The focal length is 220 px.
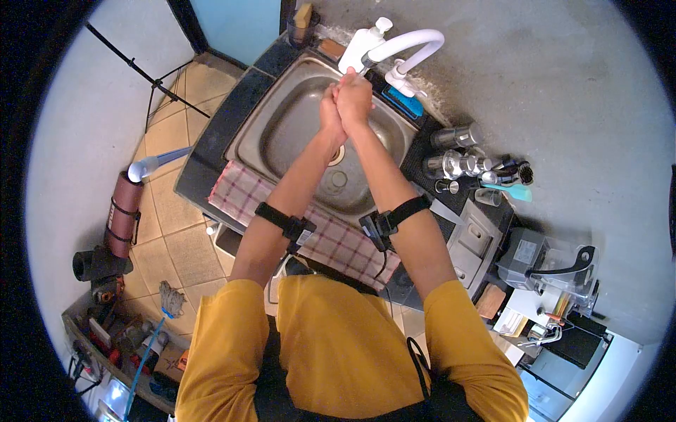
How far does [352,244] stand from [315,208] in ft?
0.474

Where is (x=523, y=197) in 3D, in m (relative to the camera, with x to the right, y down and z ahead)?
(0.564, -0.056, 0.574)

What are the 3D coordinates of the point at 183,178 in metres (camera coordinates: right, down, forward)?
(-0.451, -0.093, 0.428)

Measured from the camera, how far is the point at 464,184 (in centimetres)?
72.1

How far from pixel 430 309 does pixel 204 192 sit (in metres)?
0.552

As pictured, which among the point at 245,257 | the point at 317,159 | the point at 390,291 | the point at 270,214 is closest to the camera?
the point at 245,257

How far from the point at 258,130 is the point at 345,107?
29.2 cm

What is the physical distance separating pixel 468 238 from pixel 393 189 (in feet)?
2.159

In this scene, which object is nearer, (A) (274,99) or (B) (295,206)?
(B) (295,206)

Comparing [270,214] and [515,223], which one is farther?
[515,223]

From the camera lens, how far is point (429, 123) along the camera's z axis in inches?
25.46

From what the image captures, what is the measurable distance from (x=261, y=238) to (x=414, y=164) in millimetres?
526

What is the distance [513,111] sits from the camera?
0.408 m

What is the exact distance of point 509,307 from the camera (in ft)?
3.089

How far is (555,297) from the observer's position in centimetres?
69.1

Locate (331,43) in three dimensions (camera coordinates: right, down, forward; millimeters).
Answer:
(-73, -504, 493)

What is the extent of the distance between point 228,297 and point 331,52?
0.650 meters

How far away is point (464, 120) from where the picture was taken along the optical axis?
1.849 ft

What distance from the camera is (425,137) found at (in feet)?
2.139

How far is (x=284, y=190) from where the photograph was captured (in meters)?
0.320

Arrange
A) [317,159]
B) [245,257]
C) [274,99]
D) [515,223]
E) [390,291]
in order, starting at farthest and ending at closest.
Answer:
[515,223], [390,291], [274,99], [317,159], [245,257]

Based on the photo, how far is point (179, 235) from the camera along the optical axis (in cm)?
113.0

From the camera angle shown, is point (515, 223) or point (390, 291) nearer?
point (390, 291)
